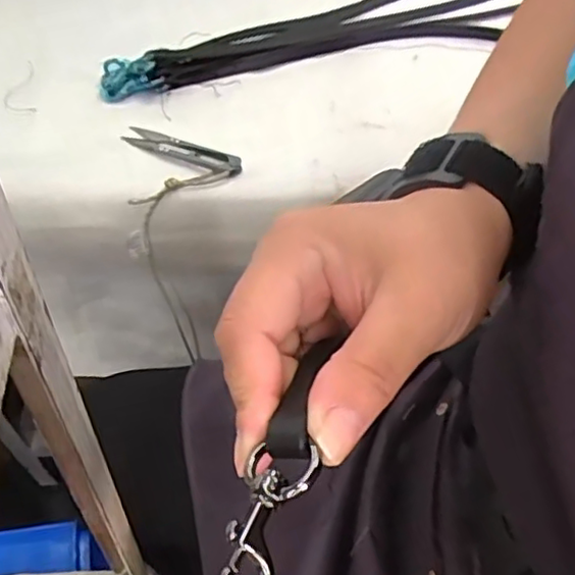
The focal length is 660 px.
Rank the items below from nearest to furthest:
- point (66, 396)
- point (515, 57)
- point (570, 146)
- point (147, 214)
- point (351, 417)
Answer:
point (351, 417), point (570, 146), point (66, 396), point (515, 57), point (147, 214)

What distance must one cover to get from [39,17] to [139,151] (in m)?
0.462

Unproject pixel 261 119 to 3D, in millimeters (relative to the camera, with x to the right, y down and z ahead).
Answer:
(-22, -142, 566)

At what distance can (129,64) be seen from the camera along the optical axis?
585 millimetres

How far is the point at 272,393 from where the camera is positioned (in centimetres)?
19.6

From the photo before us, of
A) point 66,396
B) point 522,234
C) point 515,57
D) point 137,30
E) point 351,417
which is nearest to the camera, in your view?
point 351,417

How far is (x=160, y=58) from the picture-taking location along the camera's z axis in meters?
0.585

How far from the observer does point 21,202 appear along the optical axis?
1.684 feet

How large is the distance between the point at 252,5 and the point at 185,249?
0.430 meters

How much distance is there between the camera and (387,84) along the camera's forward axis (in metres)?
0.597

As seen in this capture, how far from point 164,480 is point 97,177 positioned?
0.276m

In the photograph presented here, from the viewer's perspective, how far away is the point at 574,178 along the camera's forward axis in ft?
0.676

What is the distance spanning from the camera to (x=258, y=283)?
0.670ft

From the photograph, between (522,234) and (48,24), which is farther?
(48,24)

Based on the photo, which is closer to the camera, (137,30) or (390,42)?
(390,42)

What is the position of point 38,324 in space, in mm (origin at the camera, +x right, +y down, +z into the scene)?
(-91, 14, 237)

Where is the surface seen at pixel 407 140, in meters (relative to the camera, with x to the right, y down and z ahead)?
(0.097, -0.119, 0.546)

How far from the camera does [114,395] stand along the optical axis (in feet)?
1.879

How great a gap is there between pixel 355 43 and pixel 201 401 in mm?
365

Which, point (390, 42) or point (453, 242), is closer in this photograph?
point (453, 242)

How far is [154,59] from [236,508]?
38.5cm

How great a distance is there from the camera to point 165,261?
0.556m

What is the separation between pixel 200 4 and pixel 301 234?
67.2 centimetres
